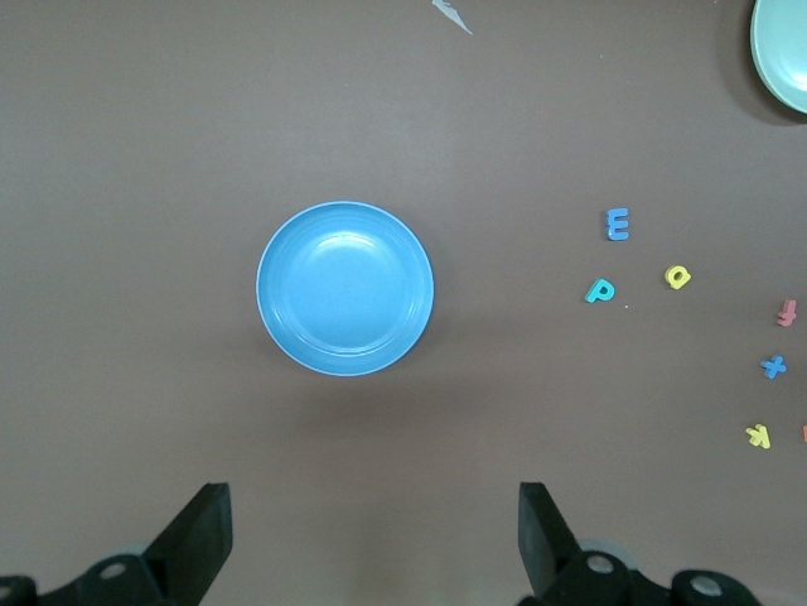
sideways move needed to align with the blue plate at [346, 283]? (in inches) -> Roughly 2.4 inches to the left for the blue plate at [346, 283].
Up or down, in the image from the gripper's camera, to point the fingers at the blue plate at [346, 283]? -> Looks like up.
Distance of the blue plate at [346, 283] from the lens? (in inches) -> 22.3 inches, roughly.
